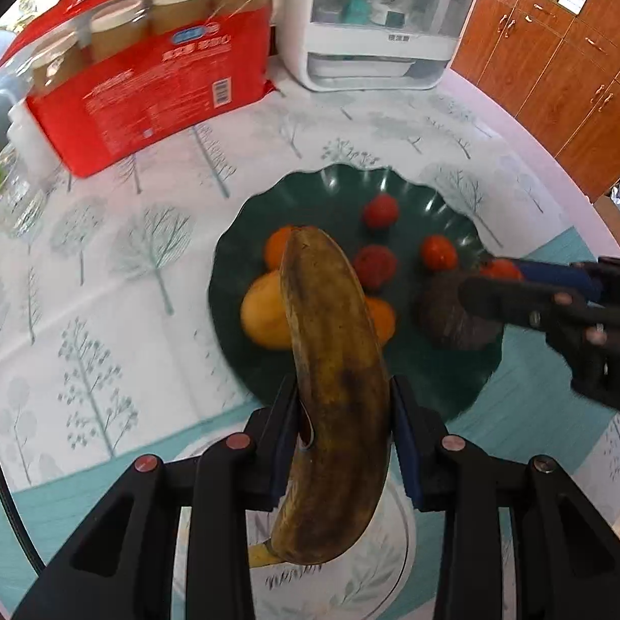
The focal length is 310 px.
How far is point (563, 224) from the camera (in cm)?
34.3
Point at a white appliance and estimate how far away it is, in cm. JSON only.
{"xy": [386, 45], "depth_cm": 29.5}
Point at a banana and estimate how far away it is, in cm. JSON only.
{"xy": [338, 475], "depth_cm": 9.5}
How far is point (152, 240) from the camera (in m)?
0.249
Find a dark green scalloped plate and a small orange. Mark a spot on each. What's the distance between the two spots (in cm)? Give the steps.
Dark green scalloped plate: at (326, 198), depth ≈ 27.2 cm
Small orange: at (380, 310), depth ≈ 20.7 cm
Gap across the image ≈ 10.8 cm
Depth gap = 27.2 − 20.7 = 6.5 cm
Total distance = √(gap across the image² + depth gap²) = √(10.8² + 6.5²) = 12.6 cm
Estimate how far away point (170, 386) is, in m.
0.207
